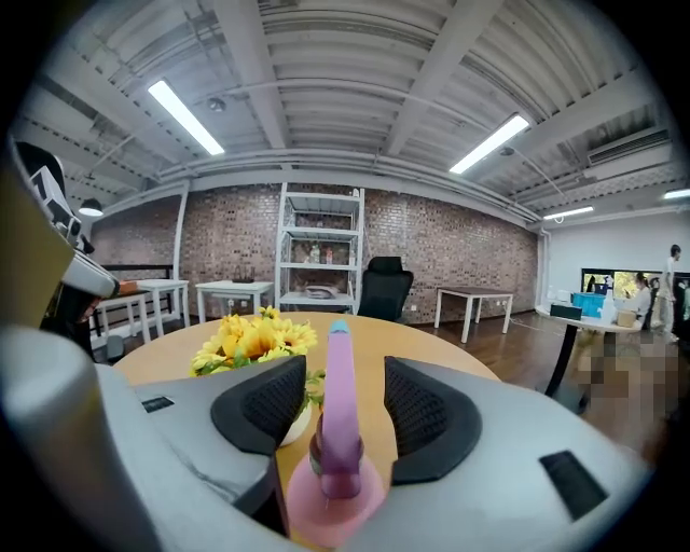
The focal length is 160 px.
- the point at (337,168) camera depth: 2.56 meters
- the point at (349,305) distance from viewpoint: 2.17 meters
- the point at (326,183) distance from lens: 2.58 meters
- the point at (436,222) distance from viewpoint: 2.81 meters
